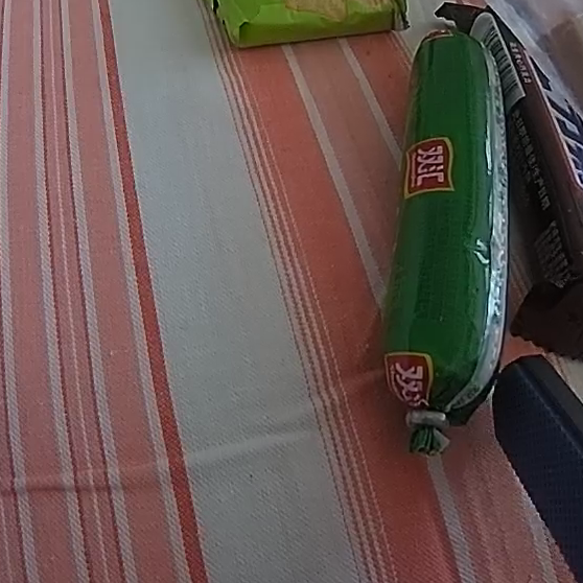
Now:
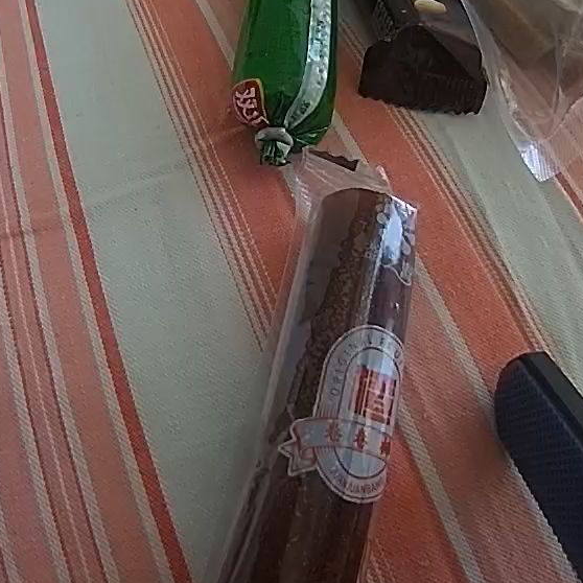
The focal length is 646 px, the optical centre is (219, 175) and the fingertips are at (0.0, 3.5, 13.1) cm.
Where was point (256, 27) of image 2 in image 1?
[428, 273]
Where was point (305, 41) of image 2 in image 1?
[484, 302]
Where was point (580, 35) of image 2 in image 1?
out of view
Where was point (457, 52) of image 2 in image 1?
out of view
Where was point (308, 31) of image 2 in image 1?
[488, 287]
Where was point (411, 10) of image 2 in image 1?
out of view
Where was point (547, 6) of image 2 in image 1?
out of view
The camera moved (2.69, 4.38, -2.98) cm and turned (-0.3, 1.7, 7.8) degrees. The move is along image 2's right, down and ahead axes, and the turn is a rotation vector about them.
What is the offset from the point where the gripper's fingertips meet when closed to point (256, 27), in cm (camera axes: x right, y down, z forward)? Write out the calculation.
In image 1: (428, 273)
Lens distortion: small
Corrected for the turn = (428, 273) rotated by (0.3, -1.7, -7.8) degrees = (418, 241)
Parallax in y = 241 - 27 = 214 px
Pixels from centre = 241 - 175 = 66 px
Depth = (focal length * move down - pixels from centre * move ahead) / parallax = (646 * 4.38 - 66 * (-2.98)) / 214 = (2829.48 - (-196.68)) / 214 = 3026.16 / 214 = 14.1 cm
Right of the camera = (x - centre x) * depth / focal length = (256 - 219) * 14.1 / 646 = 0.8 cm
Down from the camera = (y - centre y) * depth / focal length = (27 - 175) * 14.1 / 646 = -3.2 cm
From the fingertips = (right, down, depth) - fingertips = (0.8, -3.2, 14.1) - (0.0, 3.5, 13.1) = (0.8, -6.7, 1.0) cm
Is that point where the fingertips would close? no
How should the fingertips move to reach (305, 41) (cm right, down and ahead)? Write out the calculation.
In image 1: (484, 302)
Lens distortion: large, but it has little effect on this depth
Corrected for the turn = (484, 302) rotated by (0.3, -1.7, -7.8) degrees = (476, 262)
Parallax in y = 262 - 41 = 221 px
Pixels from centre = 262 - 175 = 87 px
Depth = (focal length * move down - pixels from centre * move ahead) / parallax = (646 * 4.38 - 87 * (-2.98)) / 221 = (2829.48 - (-259.26)) / 221 = 3088.74 / 221 = 14.0 cm
Right of the camera = (x - centre x) * depth / focal length = (305 - 219) * 14.0 / 646 = 1.9 cm
Down from the camera = (y - centre y) * depth / focal length = (41 - 175) * 14.0 / 646 = -2.9 cm
From the fingertips = (right, down, depth) - fingertips = (1.9, -2.9, 14.0) - (0.0, 3.5, 13.1) = (1.9, -6.4, 0.9) cm
Is that point where the fingertips would close? no
